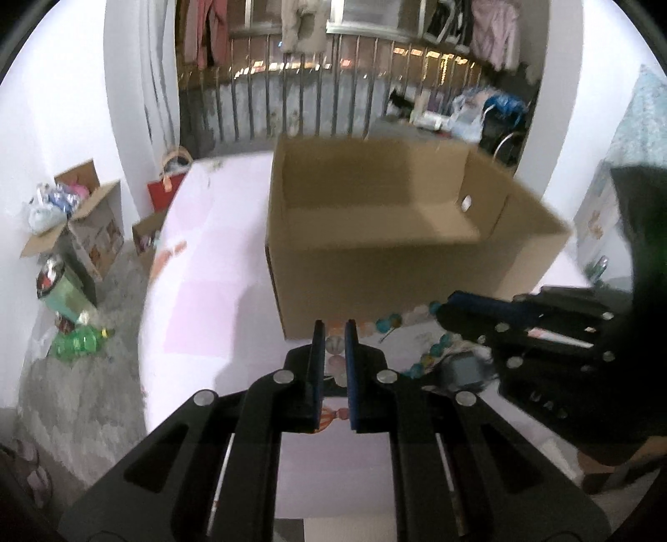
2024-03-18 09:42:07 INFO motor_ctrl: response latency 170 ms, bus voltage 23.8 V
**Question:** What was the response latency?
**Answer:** The response latency was 170 ms.

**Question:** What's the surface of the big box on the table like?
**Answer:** Plain brown cardboard

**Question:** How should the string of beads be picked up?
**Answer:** Grip it gently and lift it slowly so the string doesn't snag or snap.

**Question:** Now find how far pixel 228,249 is from the open cardboard box located at 375,271.
**Answer:** My estimate is 21.7 cm.

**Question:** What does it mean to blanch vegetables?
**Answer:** Boil briefly, then chill in ice water

**Question:** which of the open cardboard box located at 375,271 and the pale pink table located at 200,292 does the camera see from farther away
**Answer:** The pale pink table.

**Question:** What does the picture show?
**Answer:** A gripper reaches toward colorful beads on a pale table beside an open cardboard box, with a railing and hanging clothes behind.

